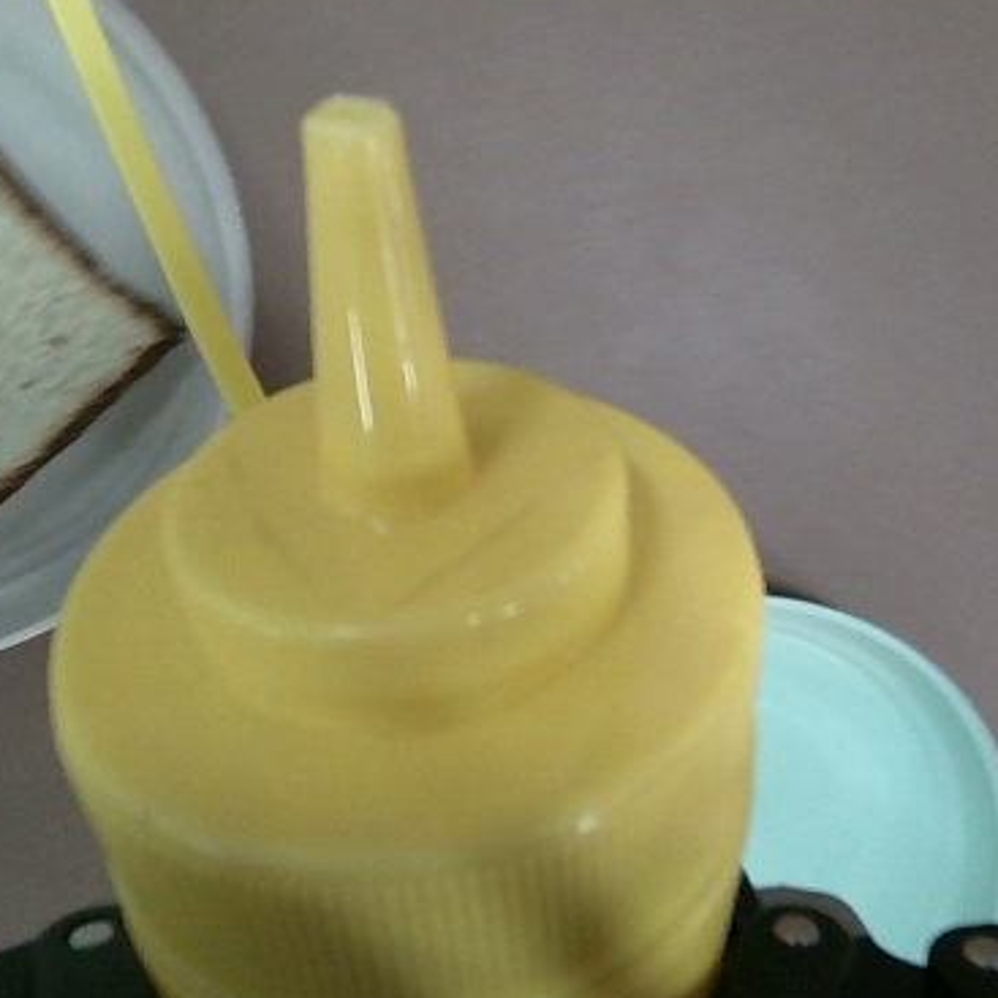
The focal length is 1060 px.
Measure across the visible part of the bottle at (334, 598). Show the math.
True size ~ 5.6 cm
Opposite edges: (69, 598), (762, 598)
Size in the image = 762 - 69 = 693 px
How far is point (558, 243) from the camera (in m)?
0.307
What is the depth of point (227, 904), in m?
0.073
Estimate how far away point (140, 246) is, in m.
0.280
